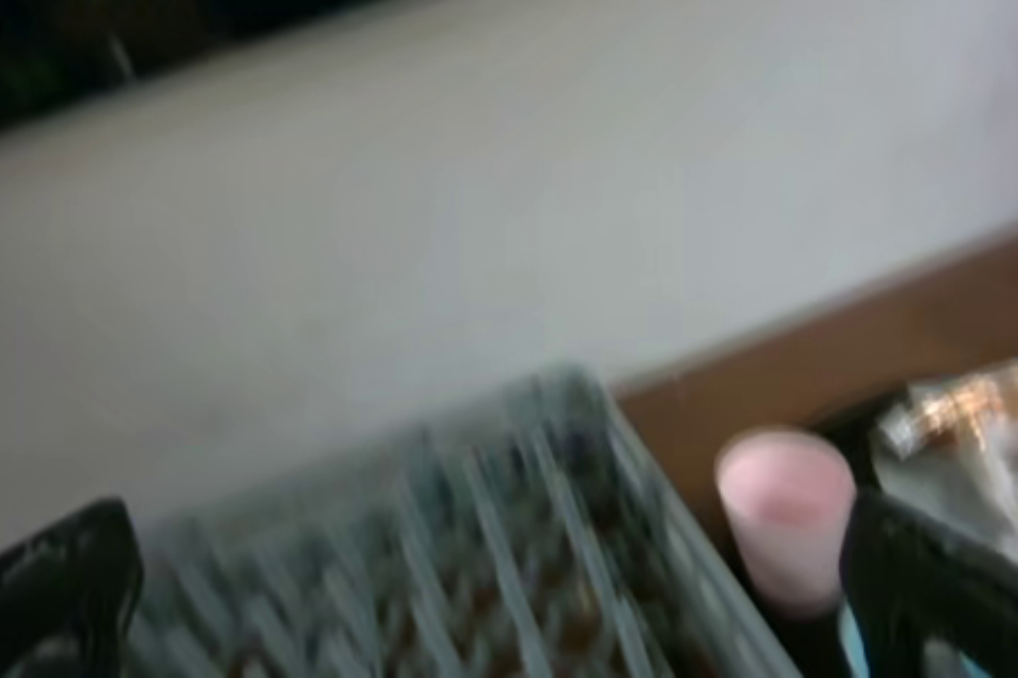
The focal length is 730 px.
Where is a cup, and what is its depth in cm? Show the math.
Pixel: (779, 473)
Opposite edges: (766, 431), (830, 610)
Size in the image = sqrt((830 - 766)^2 + (610 - 431)^2) = 190 px
Physical size: about 11.5 cm
Distance = focal length * physical size / size in the image = 730 * 11.5 / 190 = 44.2 cm
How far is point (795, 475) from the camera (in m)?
0.467
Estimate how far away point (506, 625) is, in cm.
48.9
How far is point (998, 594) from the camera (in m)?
0.067
